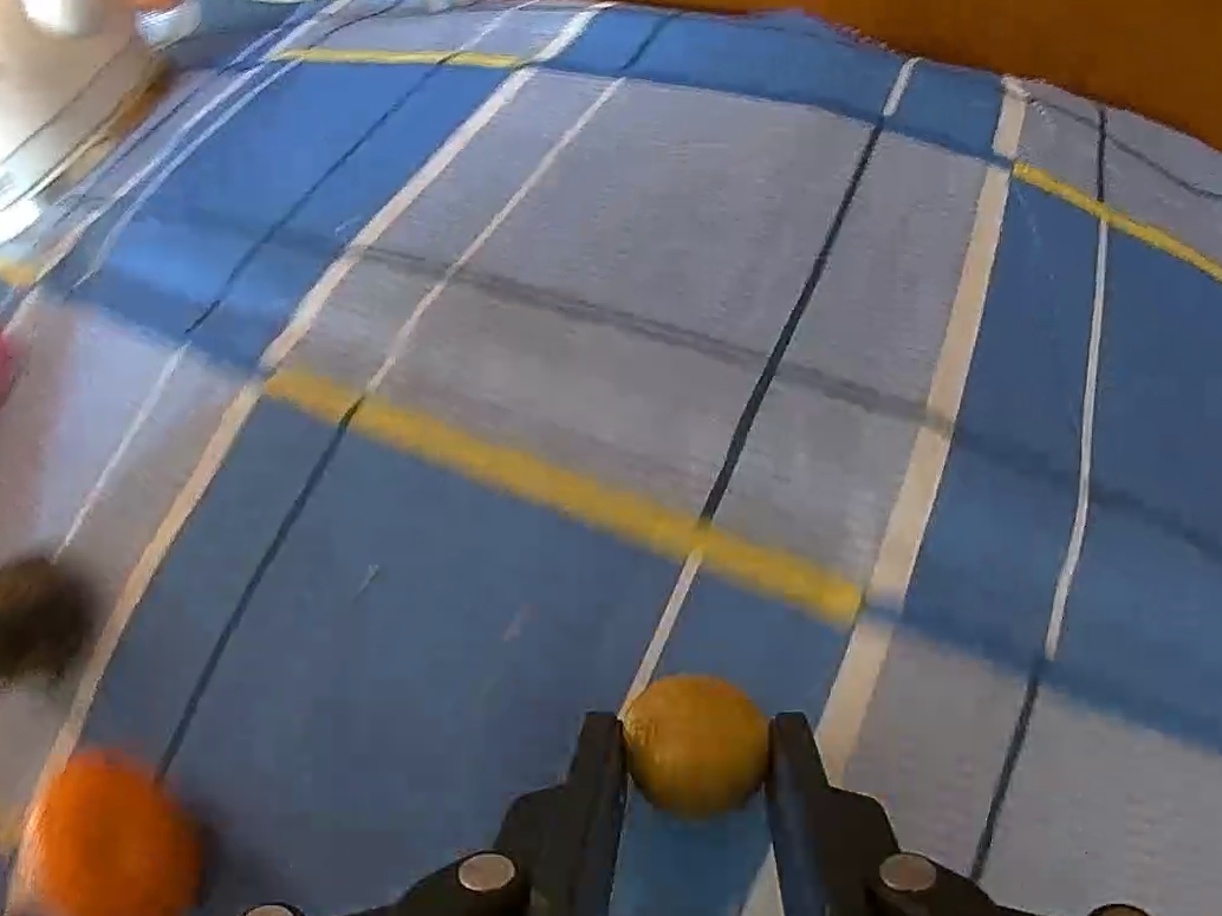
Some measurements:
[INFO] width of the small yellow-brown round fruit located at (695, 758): 23 mm
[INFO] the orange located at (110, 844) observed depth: 99 mm
